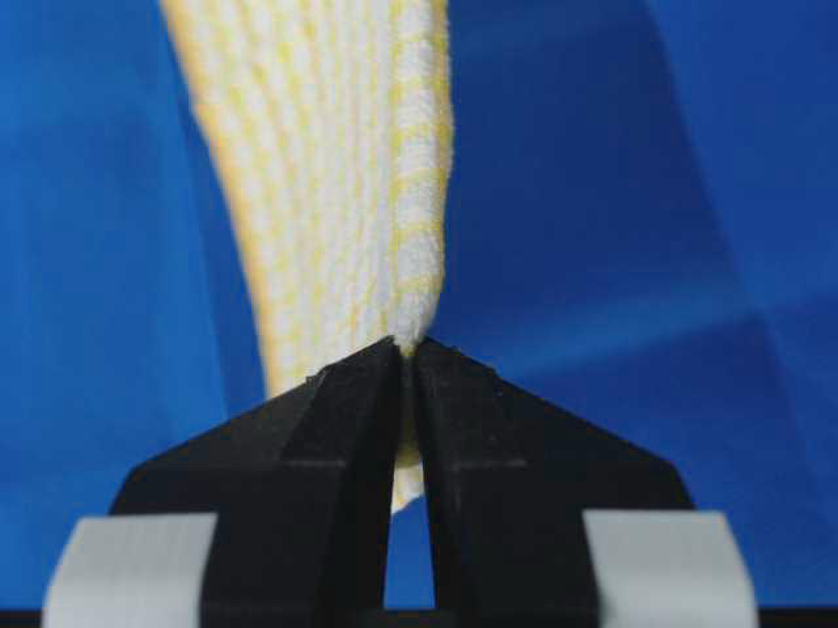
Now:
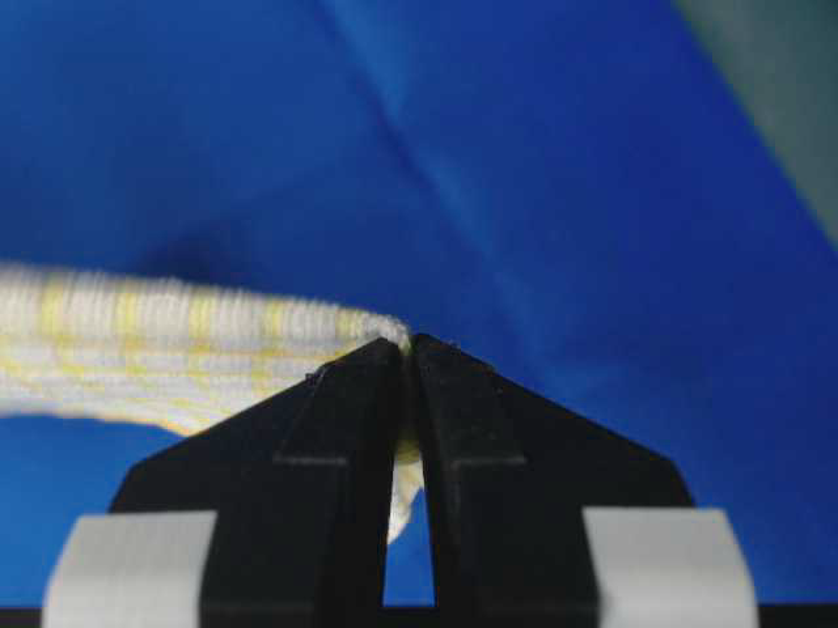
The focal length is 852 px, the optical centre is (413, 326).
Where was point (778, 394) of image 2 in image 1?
out of view
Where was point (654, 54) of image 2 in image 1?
out of view
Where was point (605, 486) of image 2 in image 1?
on the gripper
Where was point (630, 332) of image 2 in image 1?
out of view
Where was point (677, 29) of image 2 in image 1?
out of view
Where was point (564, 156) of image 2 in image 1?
out of view
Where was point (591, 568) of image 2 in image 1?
on the gripper
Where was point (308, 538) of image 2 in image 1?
on the gripper
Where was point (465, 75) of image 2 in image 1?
out of view
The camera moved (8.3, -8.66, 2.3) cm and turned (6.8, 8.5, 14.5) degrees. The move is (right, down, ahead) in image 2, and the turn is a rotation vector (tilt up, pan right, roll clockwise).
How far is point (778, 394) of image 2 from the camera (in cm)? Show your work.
Same point in image 1: out of view, so can't triangulate
Estimated depth ≈ 30.2 cm
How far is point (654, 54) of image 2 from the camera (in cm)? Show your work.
Same point in image 1: out of view, so can't triangulate
Estimated depth ≈ 34.6 cm
